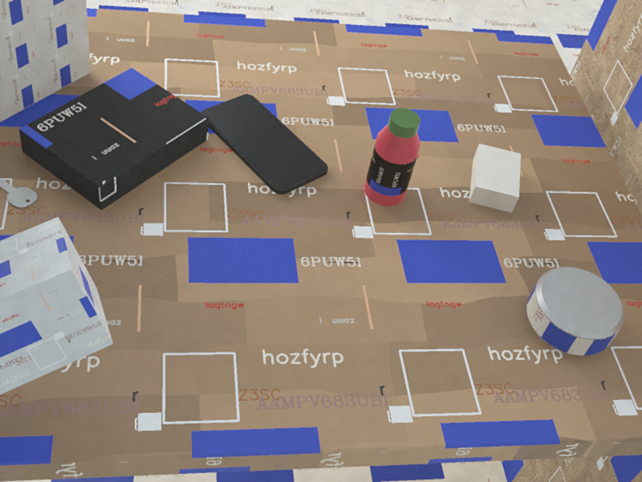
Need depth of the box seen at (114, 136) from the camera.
83.3 centimetres
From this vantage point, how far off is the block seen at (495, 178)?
89.0 centimetres
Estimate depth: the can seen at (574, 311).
76.5 centimetres
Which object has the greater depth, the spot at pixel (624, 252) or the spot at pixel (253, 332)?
the spot at pixel (624, 252)
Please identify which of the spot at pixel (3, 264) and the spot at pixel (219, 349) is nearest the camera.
the spot at pixel (3, 264)
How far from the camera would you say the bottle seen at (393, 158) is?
82.3 centimetres
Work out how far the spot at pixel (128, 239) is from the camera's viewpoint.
78.8 centimetres
